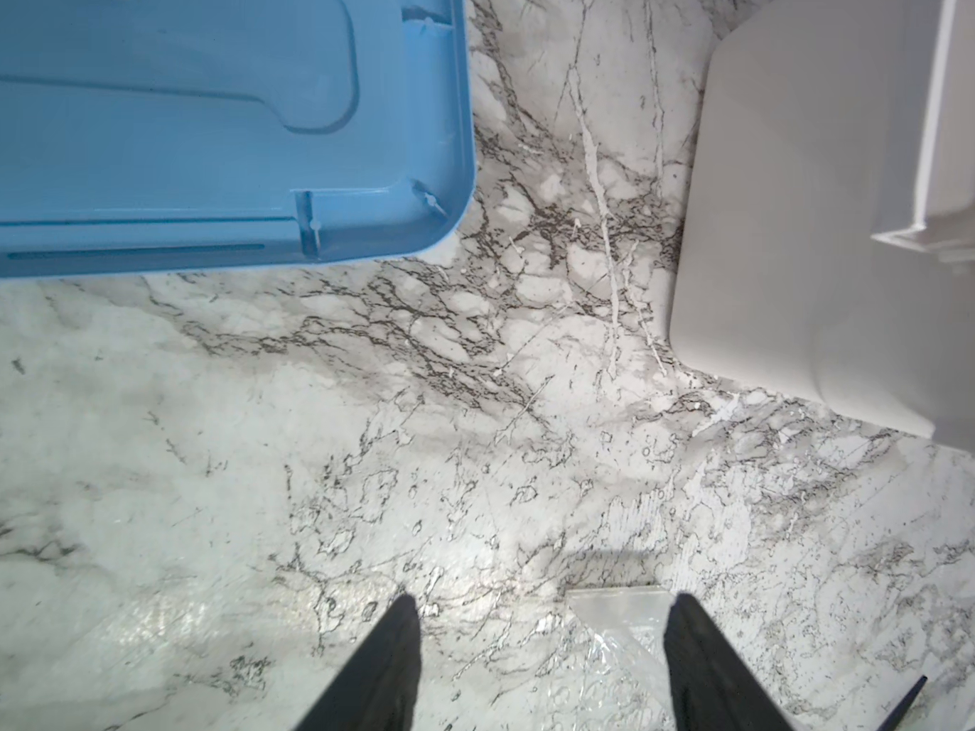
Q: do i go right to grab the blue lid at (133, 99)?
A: no
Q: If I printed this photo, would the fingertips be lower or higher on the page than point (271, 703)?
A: higher
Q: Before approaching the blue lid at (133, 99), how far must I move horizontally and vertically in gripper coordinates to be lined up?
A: 13.7cm left, 8.7cm up
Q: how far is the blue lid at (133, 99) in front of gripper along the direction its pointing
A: approximately 12.3cm
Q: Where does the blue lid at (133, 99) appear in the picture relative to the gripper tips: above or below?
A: above
